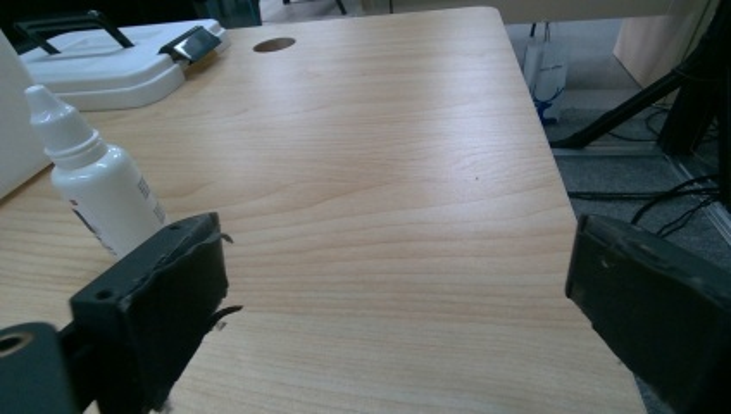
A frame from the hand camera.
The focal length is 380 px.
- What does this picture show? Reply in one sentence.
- Two dark gripper fingers reach over a light wooden table that has a small white bottle and a white case with a black handle on its left side.
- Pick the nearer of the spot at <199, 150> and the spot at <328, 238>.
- the spot at <328, 238>
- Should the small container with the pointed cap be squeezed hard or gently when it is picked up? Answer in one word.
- Gently
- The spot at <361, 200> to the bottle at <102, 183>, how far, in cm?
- 11.4 cm
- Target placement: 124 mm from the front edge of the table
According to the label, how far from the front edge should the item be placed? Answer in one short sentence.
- It should be placed 124 mm from the front edge.
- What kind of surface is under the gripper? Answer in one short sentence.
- It is a light wood-grain tabletop.
